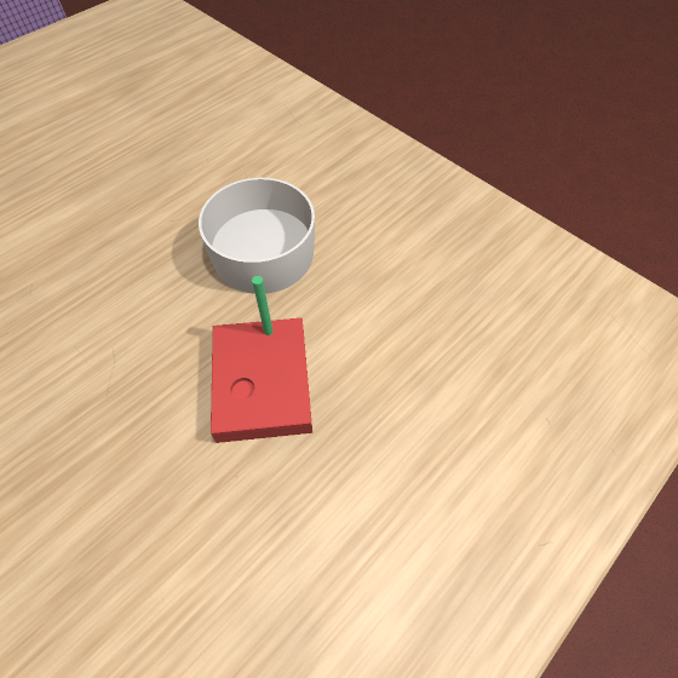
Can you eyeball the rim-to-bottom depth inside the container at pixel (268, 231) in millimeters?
25 mm
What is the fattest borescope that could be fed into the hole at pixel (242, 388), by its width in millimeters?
13 mm
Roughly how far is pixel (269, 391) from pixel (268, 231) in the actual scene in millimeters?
119 mm
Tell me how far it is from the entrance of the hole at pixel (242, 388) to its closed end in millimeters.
4 mm
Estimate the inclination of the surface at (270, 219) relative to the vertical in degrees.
90°
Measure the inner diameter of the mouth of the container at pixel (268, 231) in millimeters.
66 mm
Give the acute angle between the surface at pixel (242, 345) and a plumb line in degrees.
90°
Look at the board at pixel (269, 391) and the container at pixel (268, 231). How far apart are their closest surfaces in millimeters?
29 mm
